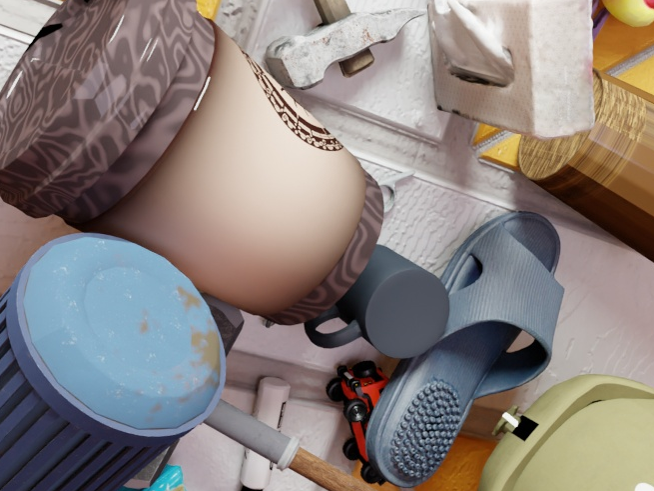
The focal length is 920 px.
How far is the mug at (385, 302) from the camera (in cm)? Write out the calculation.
Edge pixels: (403, 256), (319, 347)
True size across the line of sight: about 9.6 cm
Apparent size = sqrt((403 - 319)^2 + (347 - 256)^2) = 124 px
Depth = focal length * true size / apparent size = 920 * 9.6 / 124 = 71.2 cm
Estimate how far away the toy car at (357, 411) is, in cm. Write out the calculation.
Edge pixels: (371, 360), (368, 482)
True size across the line of sight: about 10.1 cm
Apparent size = sqrt((371 - 368)^2 + (482 - 360)^2) = 122 px
Depth = focal length * true size / apparent size = 920 * 10.1 / 122 = 76.2 cm
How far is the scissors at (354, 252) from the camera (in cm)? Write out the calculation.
Edge pixels: (400, 173), (291, 324)
True size across the line of sight: about 14.8 cm
Apparent size = sqrt((400 - 291)^2 + (324 - 173)^2) = 186 px
Depth = focal length * true size / apparent size = 920 * 14.8 / 186 = 73.2 cm
